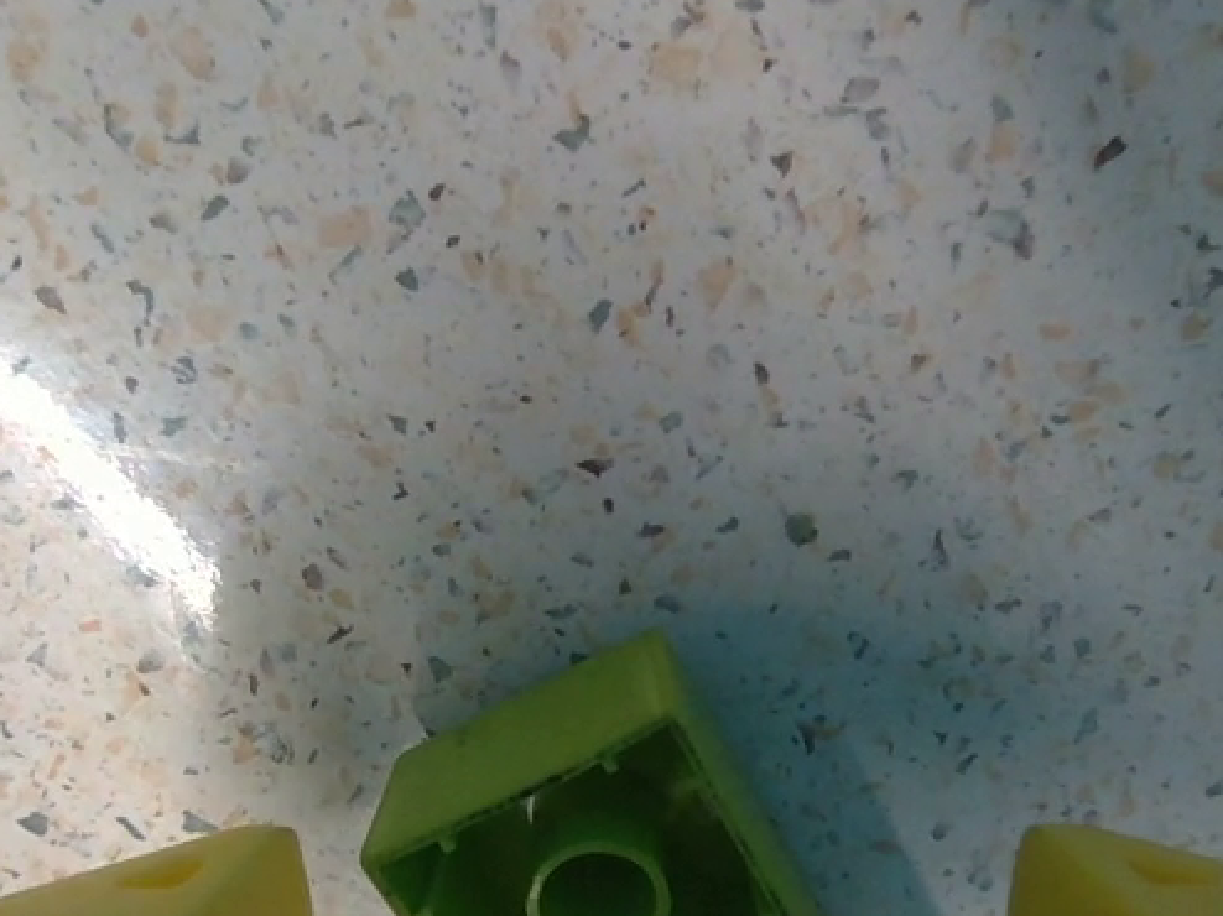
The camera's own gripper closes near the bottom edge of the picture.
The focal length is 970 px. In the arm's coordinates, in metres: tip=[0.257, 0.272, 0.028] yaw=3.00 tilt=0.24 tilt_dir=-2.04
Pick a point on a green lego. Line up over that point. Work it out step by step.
Green lego: at (620, 904)
Where the gripper would land: (656, 872)
Error right in the image ≈ -0.004 m
Error up in the image ≈ -0.003 m
Image right, in the arm's axes = (cos(yaw), sin(yaw)) = (cos(3.00), sin(3.00)) = (-0.990, 0.141)
Image up, in the arm's axes = (-sin(yaw), cos(yaw)) = (-0.141, -0.990)
Move = error right × image right + error up × image up = -0.004 × (-0.990, 0.141) + (-0.003) × (-0.141, -0.990) = (0.004, 0.002) m
Goal = tip + move = (0.257, 0.272) + (0.004, 0.002) = (0.261, 0.274) m
Distance to move = √(0.004² + 0.002²) = 0.004 m
Lined up before moving (within 0.02 m)? 0.004 < 0.02, so yes
